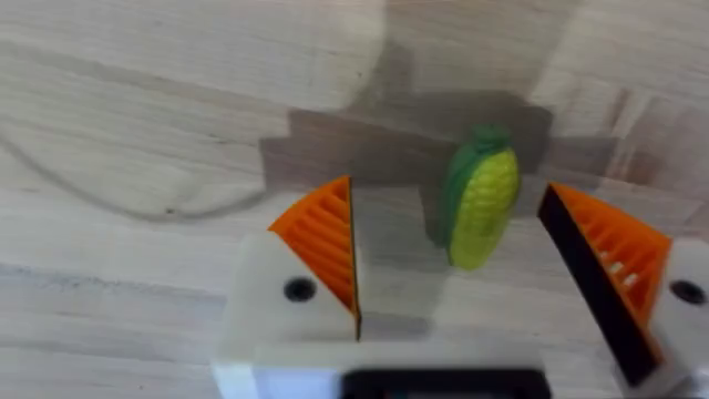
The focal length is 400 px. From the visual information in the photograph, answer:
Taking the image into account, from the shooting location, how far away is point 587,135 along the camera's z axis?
202mm

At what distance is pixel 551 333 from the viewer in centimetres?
27.5

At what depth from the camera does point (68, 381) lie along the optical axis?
284 millimetres

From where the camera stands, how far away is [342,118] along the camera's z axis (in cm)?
19.3

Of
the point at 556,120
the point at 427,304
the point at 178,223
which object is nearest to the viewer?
the point at 556,120

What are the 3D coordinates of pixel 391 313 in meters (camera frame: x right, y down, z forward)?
(0.026, 0.070, 0.259)

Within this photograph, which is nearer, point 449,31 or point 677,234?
point 449,31

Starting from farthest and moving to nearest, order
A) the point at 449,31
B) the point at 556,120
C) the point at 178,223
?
the point at 178,223 → the point at 556,120 → the point at 449,31

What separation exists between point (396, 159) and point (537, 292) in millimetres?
133

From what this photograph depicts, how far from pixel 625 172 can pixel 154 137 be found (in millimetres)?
240

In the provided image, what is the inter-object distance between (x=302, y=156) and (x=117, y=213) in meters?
0.10

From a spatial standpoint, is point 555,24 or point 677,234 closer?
point 555,24

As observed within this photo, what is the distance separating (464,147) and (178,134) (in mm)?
137

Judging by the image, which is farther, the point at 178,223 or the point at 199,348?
the point at 199,348

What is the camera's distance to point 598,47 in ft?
0.59

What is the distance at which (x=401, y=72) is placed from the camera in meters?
0.18

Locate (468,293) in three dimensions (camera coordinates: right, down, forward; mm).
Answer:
(73, 56, 253)

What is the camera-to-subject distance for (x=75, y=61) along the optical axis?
0.579 feet

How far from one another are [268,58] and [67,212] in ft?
0.45

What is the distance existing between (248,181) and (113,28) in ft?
0.28

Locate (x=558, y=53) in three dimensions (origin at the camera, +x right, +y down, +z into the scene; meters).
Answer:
(0.093, -0.067, 0.182)

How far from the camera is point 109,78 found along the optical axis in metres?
0.18

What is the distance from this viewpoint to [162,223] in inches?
8.56
